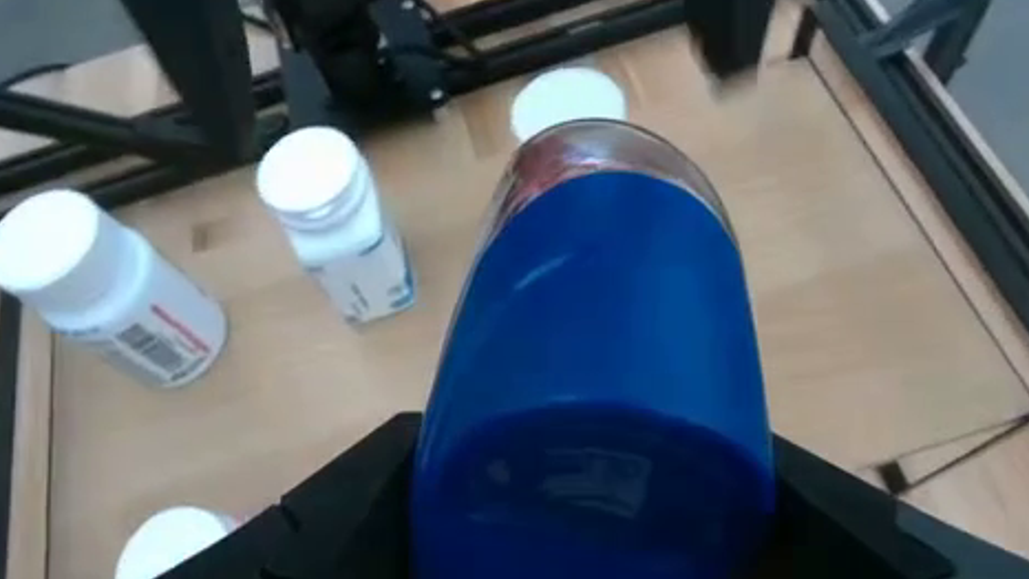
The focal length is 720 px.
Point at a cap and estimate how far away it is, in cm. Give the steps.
Position in the image: (570, 93)
Opposite edges: (511, 112), (616, 88)
Span in pixels = √((616 − 511)² + (112 − 88)²) = 108 px
Real span ≈ 4.3 cm
Distance = focal length × real span / span in pixels = 720 × 4.3 / 108 = 28.7 cm
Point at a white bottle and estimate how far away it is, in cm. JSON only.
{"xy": [71, 259], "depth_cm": 25.9}
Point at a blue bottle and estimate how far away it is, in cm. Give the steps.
Position in the image: (595, 474)
Opposite edges: (427, 415), (765, 415)
Span in pixels = 765 − 427 = 338 px
Real span ≈ 3.7 cm
Distance = focal length × real span / span in pixels = 720 × 3.7 / 338 = 7.9 cm
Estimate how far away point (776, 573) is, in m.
0.08
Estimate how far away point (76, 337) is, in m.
0.28
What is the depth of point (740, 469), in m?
0.07
